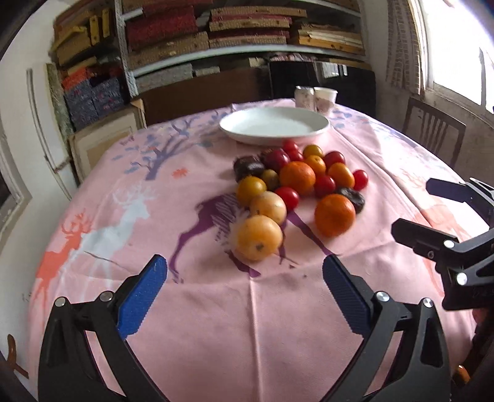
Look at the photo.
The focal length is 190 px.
Q1. Which one, the dark fruit at (352, 194) or the tan round fruit at (259, 236), is not the rightmost of the two?
A1. The tan round fruit

Q2. Suppose something hits the yellow fruit at (251, 186) on the side opposite the dark fruit at (352, 194). Does the yellow fruit at (251, 186) move left or right in the image?
A2. Right

